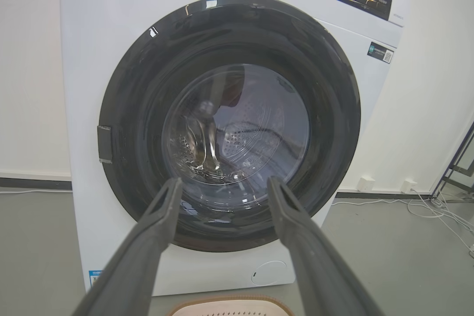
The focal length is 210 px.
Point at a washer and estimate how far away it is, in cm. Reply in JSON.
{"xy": [220, 88], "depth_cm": 39.6}
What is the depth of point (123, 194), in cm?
39.6
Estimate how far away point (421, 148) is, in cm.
122.5
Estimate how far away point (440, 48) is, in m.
1.01
